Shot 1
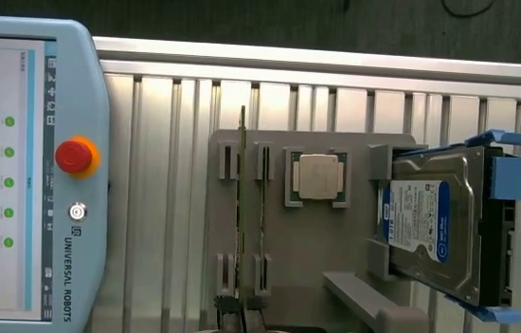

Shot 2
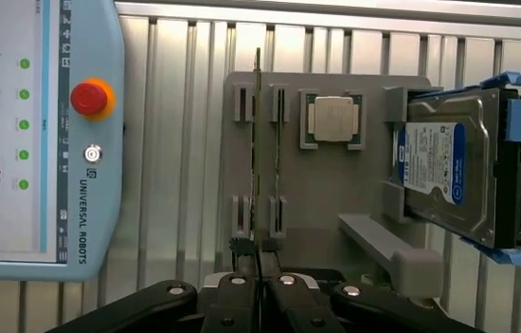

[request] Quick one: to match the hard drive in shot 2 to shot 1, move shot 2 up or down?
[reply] down
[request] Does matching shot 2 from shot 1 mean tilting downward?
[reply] yes
